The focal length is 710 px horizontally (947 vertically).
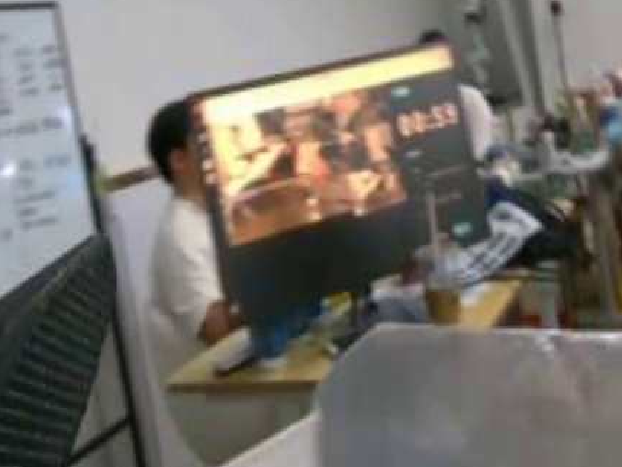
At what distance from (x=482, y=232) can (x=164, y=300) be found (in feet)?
3.695

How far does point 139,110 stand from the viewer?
3.209 metres

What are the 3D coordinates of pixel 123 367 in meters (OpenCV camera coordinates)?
(-0.818, 0.435, 3.183)

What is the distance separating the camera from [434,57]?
4.845 feet

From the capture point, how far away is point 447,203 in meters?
1.503

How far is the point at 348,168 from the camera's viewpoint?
1466mm

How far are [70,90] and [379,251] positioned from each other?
1.807m

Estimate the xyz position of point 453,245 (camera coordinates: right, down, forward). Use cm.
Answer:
(30.6, 1.8, 151.6)

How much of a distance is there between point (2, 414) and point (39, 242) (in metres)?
2.761

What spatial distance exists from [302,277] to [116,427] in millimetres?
1951

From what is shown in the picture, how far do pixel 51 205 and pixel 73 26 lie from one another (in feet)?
2.012

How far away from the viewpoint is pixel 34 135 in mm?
2695

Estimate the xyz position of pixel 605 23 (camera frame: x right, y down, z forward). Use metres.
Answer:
(2.144, -1.147, 4.990)

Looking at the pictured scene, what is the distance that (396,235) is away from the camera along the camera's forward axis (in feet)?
4.903

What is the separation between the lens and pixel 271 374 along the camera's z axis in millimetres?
1516

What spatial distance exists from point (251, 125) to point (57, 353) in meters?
1.343

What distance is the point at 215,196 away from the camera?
1424mm

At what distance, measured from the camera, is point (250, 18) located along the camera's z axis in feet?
12.858
